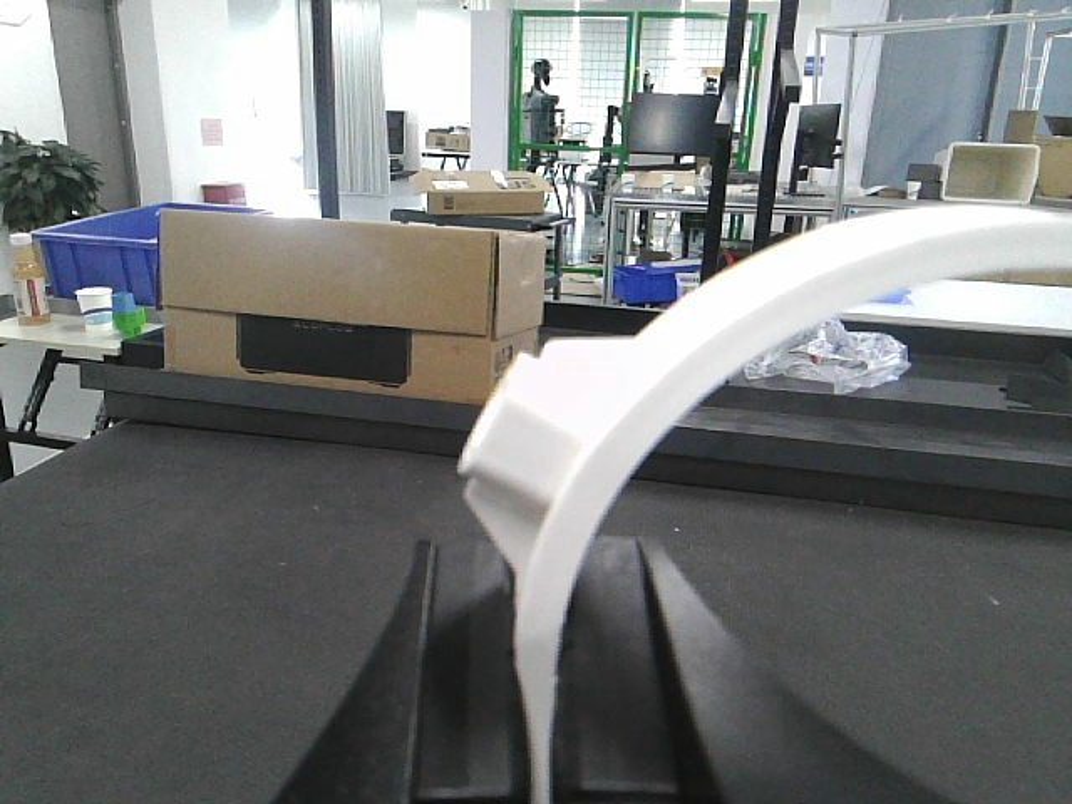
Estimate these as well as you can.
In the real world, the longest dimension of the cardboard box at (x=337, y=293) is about 50.2 centimeters.
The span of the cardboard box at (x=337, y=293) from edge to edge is 21.6 centimeters.
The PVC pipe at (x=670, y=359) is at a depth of 8.9 centimeters.
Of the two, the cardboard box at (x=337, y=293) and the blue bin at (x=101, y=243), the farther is the blue bin.
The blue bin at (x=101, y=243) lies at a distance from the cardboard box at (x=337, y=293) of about 93.9 centimeters.
